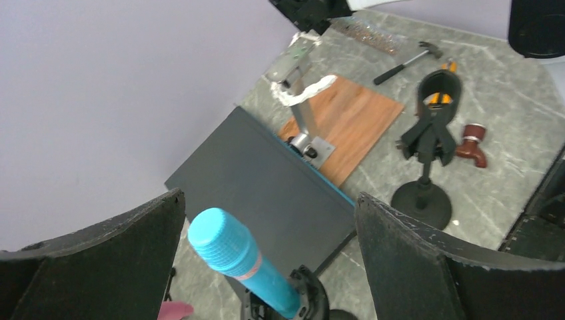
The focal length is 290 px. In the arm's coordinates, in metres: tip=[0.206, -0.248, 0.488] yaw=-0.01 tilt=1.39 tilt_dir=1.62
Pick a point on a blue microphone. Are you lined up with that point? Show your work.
Blue microphone: at (220, 238)
Spot straight below the gripper: (360, 283)
Gap right in the picture ≈ -0.068 m
Gap up in the picture ≈ -0.002 m
Picture right, in the arm's axes = (cos(yaw), sin(yaw)) = (cos(-0.01), sin(-0.01)) = (1.000, -0.010)
Picture up, in the arm's axes = (-sin(yaw), cos(yaw)) = (0.010, 1.000)
Move = gap right × picture right + gap up × picture up = -0.068 × (1.000, -0.010) + (-0.002) × (0.010, 1.000) = (-0.068, -0.001) m
New position = tip + move = (0.206, -0.248) + (-0.068, -0.001) = (0.138, -0.249) m
Length of the move = √((-0.068)² + (-0.001)²) = 0.068 m
Lined up (within 0.02 m)? 0.068 ≥ 0.02, so no
